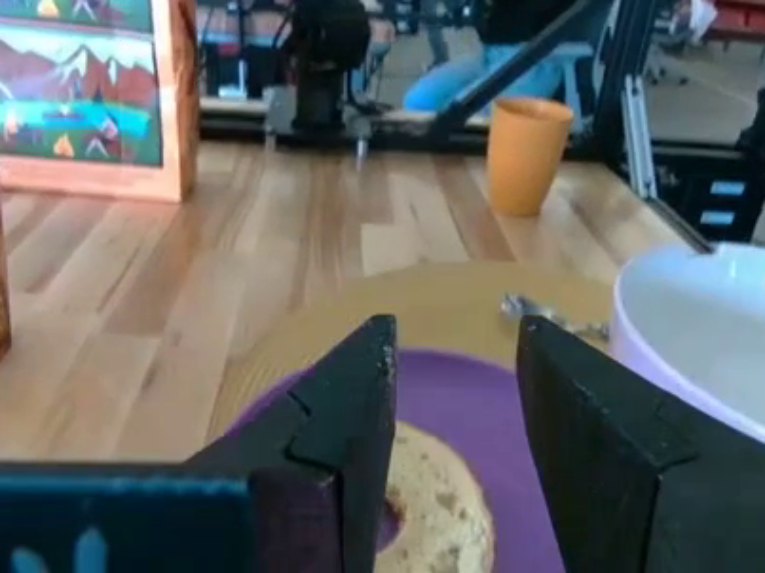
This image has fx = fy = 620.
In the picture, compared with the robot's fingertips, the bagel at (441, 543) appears lower.
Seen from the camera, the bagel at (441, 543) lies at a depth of 25 centimetres.
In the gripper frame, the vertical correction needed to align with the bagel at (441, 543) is 14 centimetres down.
